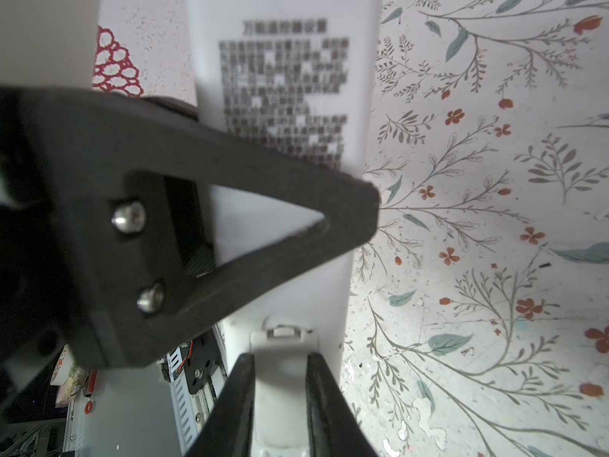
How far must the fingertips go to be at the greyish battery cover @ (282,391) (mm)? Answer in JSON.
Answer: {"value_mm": 12}
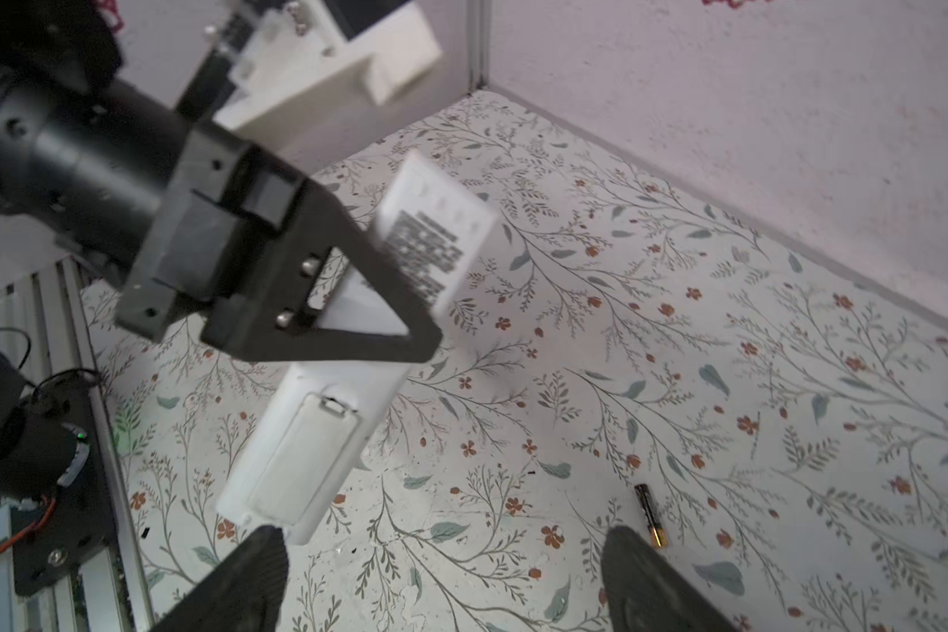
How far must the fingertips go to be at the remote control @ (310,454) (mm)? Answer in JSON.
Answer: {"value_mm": 99}
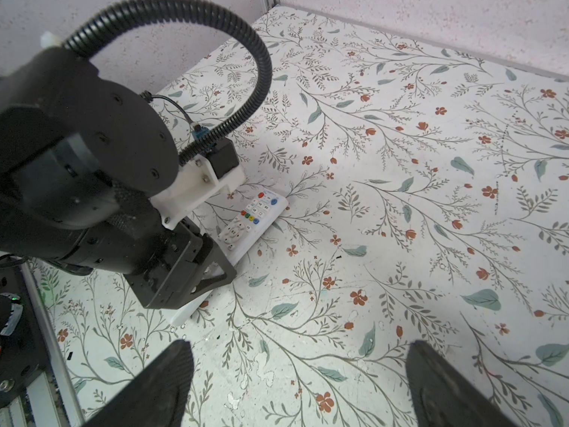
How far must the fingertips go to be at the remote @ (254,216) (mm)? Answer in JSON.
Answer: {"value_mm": 239}
